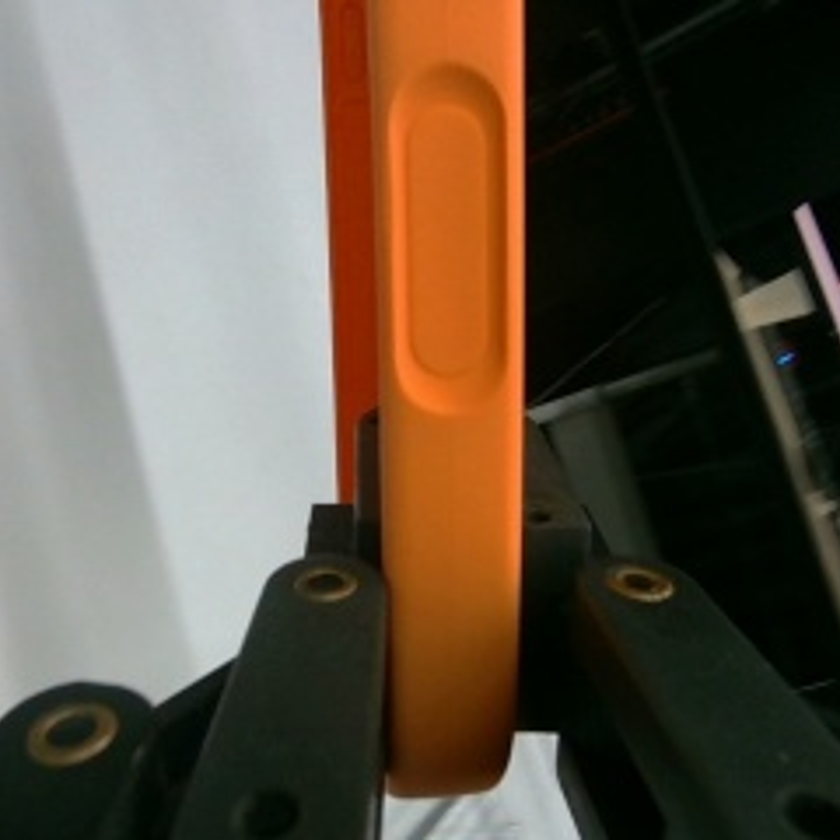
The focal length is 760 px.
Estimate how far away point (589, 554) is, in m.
0.078
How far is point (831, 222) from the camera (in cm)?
145.4
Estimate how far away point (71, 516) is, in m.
0.208
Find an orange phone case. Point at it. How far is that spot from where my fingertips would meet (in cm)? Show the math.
Where the fingertips would meet: at (437, 462), depth ≈ 11.2 cm
Orange phone case: at (446, 43), depth ≈ 6.3 cm
Forward = object depth - fingertip depth = 6.3 - 11.2 = -4.9 cm
Right of the fingertips ≈ -0.3 cm
Down from the fingertips ≈ -3.8 cm
Straight-line distance = sqrt(forward^2 + right^2 + down^2) = sqrt((-4.9)^2 + (-0.3)^2 + (-3.8)^2) = 6.2 cm
